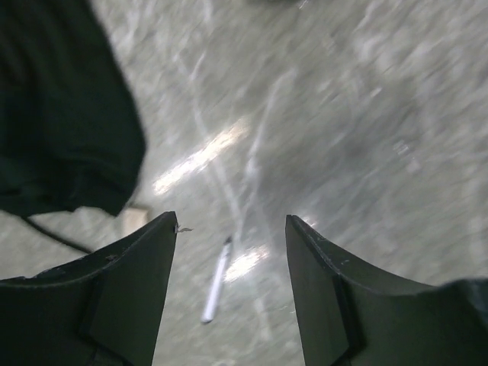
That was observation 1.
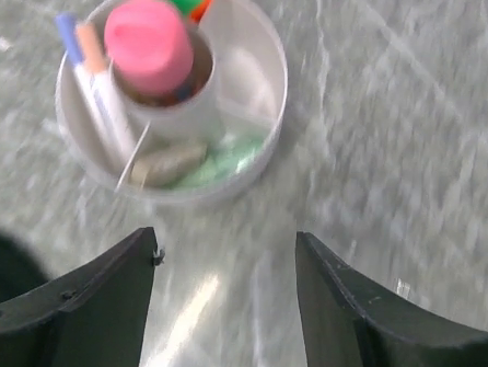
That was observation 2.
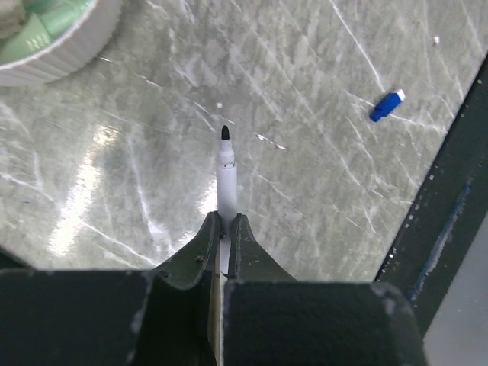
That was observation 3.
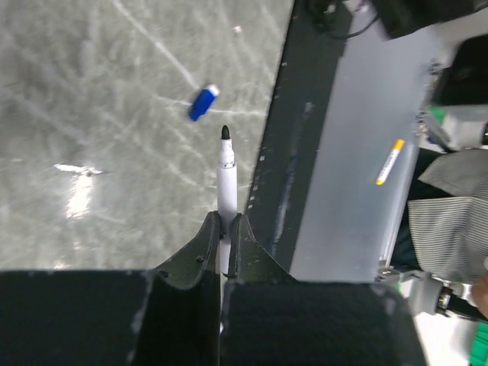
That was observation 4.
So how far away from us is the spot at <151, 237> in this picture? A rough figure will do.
~30 cm
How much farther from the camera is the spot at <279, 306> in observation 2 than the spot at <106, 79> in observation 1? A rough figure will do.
8 cm
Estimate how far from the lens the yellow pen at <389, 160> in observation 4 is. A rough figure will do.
~64 cm
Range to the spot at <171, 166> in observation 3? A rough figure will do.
~25 cm
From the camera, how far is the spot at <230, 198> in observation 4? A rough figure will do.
~13 cm
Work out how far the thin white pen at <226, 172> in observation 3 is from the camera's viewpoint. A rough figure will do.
~12 cm
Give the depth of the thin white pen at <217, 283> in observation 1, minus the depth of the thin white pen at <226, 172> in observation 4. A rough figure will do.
15 cm
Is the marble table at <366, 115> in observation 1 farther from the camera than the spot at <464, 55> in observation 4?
yes
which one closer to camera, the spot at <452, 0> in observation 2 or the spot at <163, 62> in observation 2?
the spot at <163, 62> in observation 2
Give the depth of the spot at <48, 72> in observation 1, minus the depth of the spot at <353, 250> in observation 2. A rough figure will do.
-9 cm
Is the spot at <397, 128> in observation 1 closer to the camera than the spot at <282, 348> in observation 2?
yes
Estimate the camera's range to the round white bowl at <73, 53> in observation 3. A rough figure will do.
~16 cm
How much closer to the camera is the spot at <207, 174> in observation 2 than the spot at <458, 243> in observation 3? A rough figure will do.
10 cm
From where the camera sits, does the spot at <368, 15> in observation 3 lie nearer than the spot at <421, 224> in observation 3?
yes
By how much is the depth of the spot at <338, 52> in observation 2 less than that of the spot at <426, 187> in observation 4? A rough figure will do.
54 cm
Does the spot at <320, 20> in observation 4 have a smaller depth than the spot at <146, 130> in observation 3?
no
